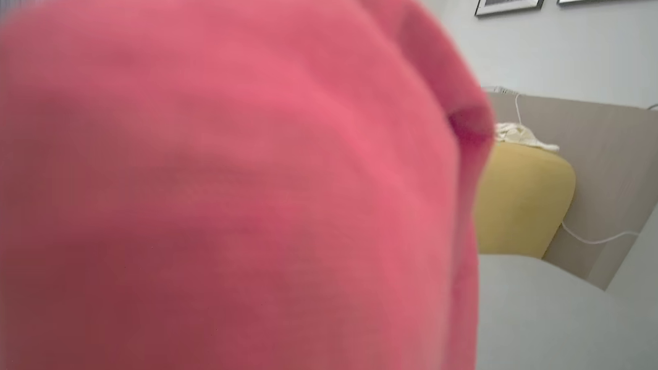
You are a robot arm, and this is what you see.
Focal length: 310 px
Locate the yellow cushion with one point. <520, 197>
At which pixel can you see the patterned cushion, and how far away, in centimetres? not in view
